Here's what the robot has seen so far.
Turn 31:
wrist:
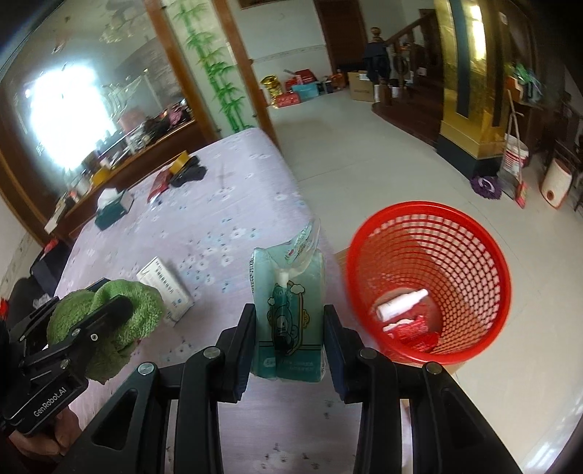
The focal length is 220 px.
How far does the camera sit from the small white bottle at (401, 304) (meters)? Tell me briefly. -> Maybe 0.341 metres.
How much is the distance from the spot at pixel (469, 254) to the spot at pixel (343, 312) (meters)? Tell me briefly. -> Best guess: 0.202 metres.
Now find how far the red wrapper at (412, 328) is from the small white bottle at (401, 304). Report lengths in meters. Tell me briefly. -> Roughly 0.049 metres.
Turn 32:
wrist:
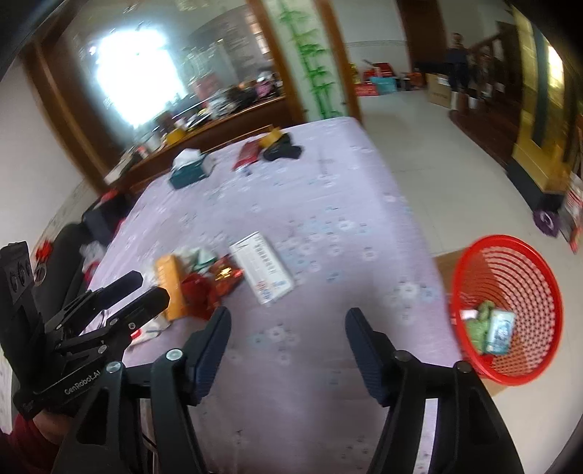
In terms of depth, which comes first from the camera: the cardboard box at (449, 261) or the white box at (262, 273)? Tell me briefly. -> Closer: the white box
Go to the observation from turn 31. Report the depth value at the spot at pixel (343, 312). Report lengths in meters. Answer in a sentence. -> The spot at pixel (343, 312) sits about 0.227 metres away.
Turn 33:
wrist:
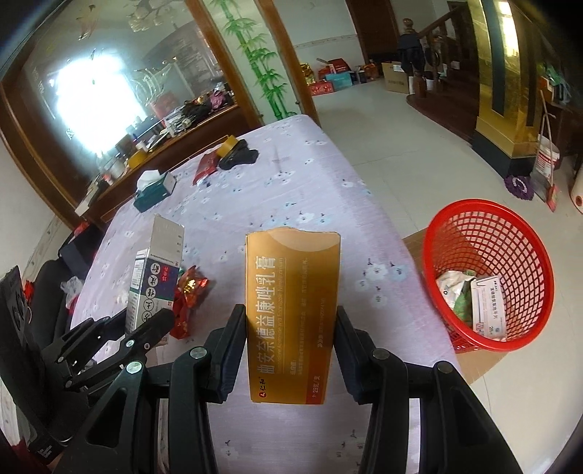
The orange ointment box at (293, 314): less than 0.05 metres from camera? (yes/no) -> No
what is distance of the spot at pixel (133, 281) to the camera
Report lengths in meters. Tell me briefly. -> Roughly 0.150 metres.
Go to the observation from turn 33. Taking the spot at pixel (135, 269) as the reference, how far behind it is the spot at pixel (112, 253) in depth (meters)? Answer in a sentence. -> The spot at pixel (112, 253) is 0.418 metres farther back.
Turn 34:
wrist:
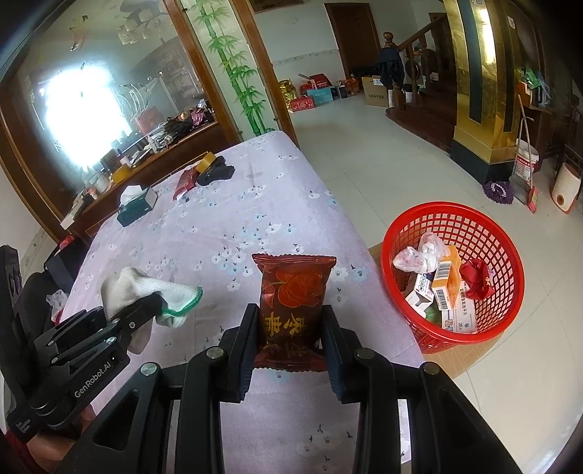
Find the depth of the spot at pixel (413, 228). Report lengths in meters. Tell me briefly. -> About 0.289 metres.
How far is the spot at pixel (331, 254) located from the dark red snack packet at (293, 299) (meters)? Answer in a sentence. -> I'd say 0.207 metres.
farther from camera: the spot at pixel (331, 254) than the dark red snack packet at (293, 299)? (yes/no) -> Yes
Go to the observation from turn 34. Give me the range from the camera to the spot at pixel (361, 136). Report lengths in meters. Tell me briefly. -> 2.128 metres from the camera.
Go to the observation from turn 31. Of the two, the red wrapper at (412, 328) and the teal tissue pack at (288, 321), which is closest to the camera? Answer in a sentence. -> The closer one is the teal tissue pack.
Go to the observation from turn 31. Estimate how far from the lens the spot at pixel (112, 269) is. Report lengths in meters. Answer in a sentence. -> Its depth is about 0.418 metres.
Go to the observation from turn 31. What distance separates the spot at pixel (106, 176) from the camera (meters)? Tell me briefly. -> Close to 0.757 metres.
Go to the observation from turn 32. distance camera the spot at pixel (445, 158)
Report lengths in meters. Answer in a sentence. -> I'd say 1.474 metres.
